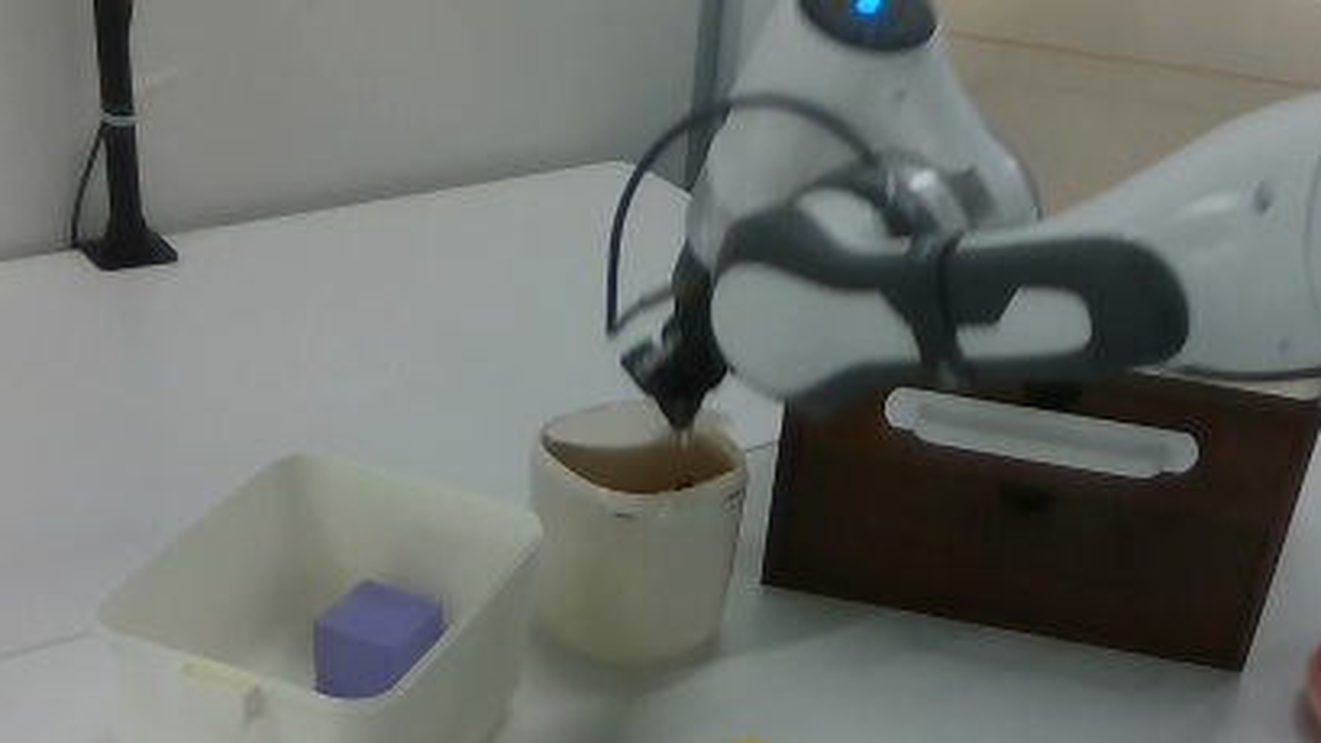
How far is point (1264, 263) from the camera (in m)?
0.77
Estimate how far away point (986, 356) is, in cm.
84.8
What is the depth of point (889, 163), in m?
0.95
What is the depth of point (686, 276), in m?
1.10
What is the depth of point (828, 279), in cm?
88.5
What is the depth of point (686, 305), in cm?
111.3
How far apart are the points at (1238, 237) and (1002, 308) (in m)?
0.10
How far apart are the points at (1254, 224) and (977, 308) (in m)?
0.12
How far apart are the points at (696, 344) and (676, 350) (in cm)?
1.2
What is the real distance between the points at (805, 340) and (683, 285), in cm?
22.2
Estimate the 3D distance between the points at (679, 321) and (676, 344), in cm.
1.7
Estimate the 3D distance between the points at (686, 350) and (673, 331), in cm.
1.4
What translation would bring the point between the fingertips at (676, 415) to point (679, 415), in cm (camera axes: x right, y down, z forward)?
0.2, 0.2, -1.6
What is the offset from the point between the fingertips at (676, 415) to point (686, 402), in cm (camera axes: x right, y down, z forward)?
0.6, -0.5, -2.9
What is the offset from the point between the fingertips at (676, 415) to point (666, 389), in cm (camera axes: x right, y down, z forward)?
-0.6, -0.6, -8.3
